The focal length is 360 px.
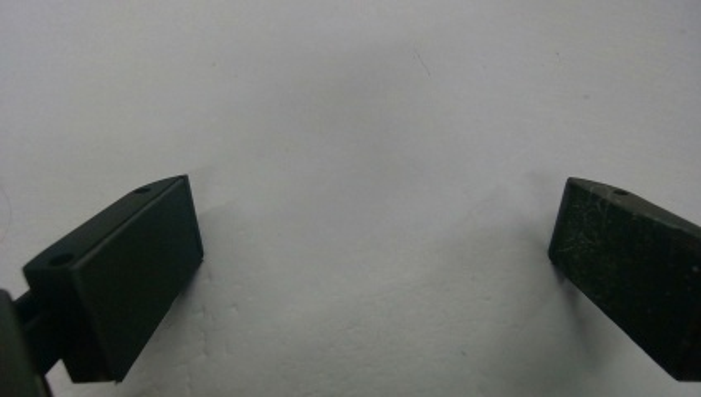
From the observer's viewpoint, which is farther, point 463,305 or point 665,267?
point 463,305

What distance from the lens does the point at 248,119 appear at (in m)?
0.146

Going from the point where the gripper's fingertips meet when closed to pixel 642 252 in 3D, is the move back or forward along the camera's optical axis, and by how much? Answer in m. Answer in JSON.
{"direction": "back", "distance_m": 0.039}

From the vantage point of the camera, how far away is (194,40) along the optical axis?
15.9 centimetres

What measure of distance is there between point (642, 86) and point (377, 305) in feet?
0.498

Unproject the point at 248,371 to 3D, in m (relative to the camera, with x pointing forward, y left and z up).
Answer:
(0.117, 0.033, -0.056)

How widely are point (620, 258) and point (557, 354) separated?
5.9cm

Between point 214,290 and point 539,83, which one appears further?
point 539,83

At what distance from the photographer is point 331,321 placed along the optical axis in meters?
0.122

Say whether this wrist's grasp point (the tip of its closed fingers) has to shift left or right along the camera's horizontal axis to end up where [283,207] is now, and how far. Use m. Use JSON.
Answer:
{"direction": "left", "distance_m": 0.035}

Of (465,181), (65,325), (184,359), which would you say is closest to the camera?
(65,325)

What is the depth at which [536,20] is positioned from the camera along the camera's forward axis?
0.169 metres

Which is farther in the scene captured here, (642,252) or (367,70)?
(367,70)

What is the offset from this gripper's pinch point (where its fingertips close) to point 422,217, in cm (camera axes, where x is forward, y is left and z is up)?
(2.3, -1.7, -0.5)

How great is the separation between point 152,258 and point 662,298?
0.104 metres

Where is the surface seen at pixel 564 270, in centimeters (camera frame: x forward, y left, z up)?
(10.1, -6.1, -2.0)

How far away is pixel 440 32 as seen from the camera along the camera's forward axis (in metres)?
0.165

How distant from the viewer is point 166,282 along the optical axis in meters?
0.083

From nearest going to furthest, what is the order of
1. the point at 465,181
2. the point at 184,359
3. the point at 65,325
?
the point at 65,325
the point at 184,359
the point at 465,181

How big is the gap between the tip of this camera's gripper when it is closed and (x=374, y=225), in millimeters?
23

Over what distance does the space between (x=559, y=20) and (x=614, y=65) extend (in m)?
0.032

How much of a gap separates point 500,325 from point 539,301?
1.7cm

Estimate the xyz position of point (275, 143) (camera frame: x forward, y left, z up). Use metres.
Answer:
(0.143, 0.030, 0.022)

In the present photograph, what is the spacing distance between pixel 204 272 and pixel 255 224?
0.024m

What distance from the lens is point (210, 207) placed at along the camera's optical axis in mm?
134

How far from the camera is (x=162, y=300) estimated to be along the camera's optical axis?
0.081m

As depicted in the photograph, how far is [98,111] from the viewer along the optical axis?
0.479ft
